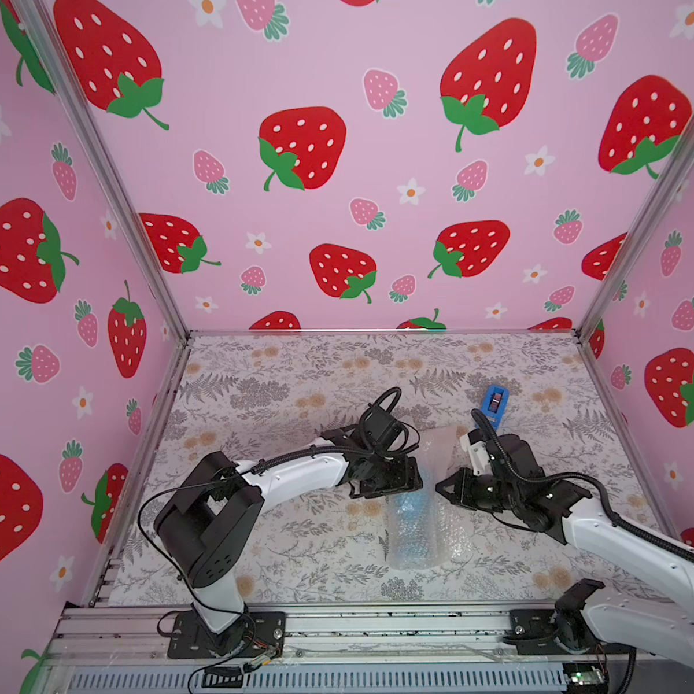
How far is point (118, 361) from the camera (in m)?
0.964
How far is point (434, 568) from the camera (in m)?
0.823
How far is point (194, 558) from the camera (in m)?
0.459
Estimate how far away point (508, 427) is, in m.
1.041
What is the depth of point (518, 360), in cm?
118.6
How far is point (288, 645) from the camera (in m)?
0.746
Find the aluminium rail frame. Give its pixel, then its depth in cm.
(346, 632), 77.0 cm
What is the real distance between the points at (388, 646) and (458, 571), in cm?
18.9
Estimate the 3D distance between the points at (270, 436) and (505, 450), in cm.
57.9
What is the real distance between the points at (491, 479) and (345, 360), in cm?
57.2
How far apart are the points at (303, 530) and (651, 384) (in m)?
0.863
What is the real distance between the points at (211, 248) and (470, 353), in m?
0.749
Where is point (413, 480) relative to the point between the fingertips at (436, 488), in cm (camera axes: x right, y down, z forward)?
-5.3, -3.1, -5.5
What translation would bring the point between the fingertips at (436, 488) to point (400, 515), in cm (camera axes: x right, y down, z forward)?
-7.5, 4.5, -2.5
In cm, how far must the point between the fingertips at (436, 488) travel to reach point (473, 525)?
12.9
